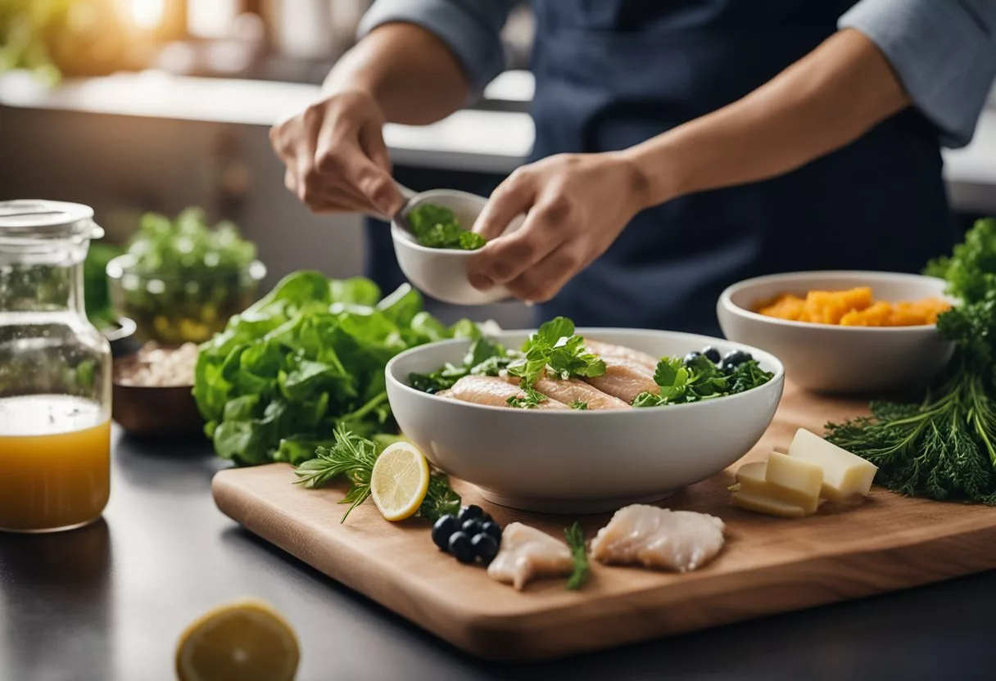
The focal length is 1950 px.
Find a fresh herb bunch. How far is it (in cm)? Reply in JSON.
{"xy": [307, 366], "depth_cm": 136.4}
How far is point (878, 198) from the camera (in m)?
1.728
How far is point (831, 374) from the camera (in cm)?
145.7
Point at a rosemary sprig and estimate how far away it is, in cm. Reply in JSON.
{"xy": [359, 472], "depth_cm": 126.0}
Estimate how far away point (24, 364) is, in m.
1.231
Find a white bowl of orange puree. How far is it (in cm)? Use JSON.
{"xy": [842, 326], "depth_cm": 144.2}
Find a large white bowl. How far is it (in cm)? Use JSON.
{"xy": [581, 436], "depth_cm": 116.0}
